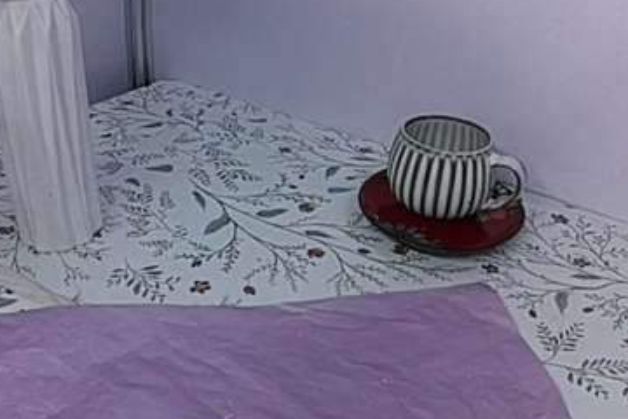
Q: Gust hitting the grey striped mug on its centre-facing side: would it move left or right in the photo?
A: right
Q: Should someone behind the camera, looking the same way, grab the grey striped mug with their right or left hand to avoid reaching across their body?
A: right
